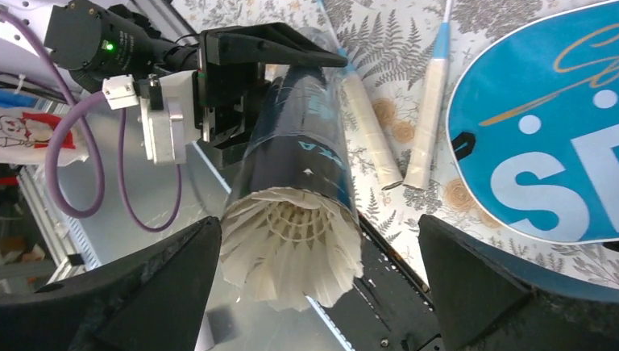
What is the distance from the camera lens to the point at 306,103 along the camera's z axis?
223 millimetres

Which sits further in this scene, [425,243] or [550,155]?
[550,155]

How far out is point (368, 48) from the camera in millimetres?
478

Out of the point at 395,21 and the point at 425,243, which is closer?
the point at 425,243

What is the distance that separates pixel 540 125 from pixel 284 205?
33.6 cm

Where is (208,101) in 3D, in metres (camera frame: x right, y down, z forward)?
(-0.083, -0.061, 0.288)

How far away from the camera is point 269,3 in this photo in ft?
1.84

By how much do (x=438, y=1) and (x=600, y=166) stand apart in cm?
26.9

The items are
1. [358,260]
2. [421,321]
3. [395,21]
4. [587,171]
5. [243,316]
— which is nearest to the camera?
[358,260]

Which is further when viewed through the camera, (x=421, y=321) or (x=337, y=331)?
(x=337, y=331)

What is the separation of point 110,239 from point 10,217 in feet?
7.61

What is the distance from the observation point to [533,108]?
37.0cm

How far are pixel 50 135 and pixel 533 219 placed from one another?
0.83 m

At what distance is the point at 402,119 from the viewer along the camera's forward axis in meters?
0.45

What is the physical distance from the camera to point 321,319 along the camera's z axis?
48.0 centimetres

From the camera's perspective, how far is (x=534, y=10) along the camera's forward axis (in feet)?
1.27

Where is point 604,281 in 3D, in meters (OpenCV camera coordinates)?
(0.303, 0.108, 0.342)

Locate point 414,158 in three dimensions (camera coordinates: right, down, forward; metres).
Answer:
(0.126, -0.020, 0.414)

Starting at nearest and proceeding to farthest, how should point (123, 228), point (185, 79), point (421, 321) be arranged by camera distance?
point (185, 79) → point (421, 321) → point (123, 228)

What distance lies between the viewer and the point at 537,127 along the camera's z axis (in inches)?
14.43

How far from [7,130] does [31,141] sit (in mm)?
39

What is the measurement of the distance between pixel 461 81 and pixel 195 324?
0.39m

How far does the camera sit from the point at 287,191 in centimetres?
14.4
